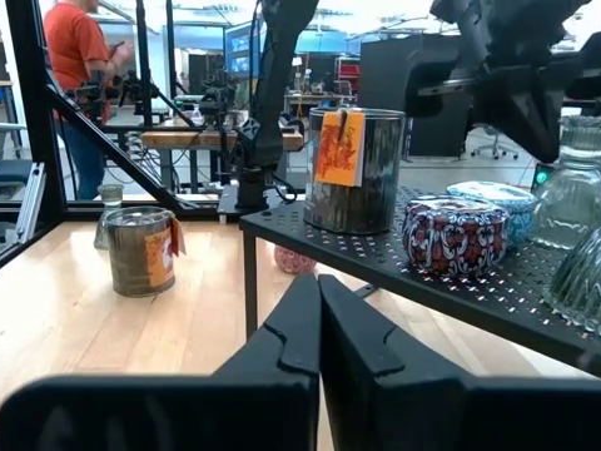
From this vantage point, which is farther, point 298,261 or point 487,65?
point 298,261

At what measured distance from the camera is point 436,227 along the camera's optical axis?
10.51 inches

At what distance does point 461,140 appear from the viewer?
357.6 cm

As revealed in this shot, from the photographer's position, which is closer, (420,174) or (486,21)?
(486,21)

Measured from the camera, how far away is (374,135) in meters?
0.31

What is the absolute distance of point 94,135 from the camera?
707 mm

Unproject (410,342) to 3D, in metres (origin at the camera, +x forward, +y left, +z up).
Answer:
(0.069, -0.018, -0.020)

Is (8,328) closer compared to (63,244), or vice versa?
(8,328)

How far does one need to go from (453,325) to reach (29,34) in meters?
0.76

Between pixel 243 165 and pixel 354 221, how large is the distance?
410 mm

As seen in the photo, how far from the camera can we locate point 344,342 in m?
0.07

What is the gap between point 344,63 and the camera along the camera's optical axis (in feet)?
11.74

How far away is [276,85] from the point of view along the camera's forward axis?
2.062 feet

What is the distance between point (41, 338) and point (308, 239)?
0.30m

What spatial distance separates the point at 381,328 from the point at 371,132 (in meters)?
0.26

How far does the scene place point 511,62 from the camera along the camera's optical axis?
0.34 metres

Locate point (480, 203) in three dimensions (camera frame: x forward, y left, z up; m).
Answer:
(0.286, -0.124, 0.015)

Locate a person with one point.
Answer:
[83,50]
